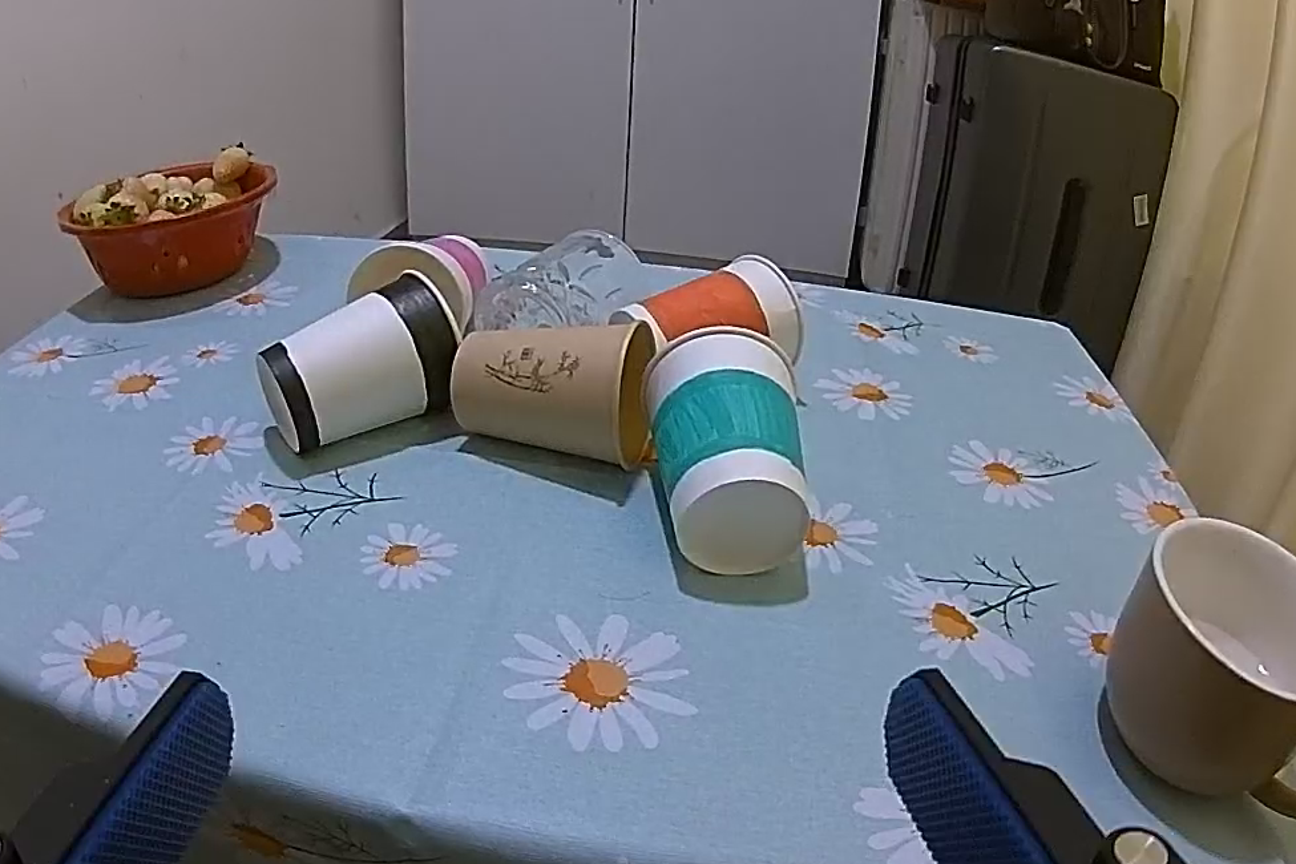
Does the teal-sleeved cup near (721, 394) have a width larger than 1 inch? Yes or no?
Yes
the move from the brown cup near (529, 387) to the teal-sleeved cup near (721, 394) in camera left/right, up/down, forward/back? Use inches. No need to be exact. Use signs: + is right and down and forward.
(3, 0, -2)
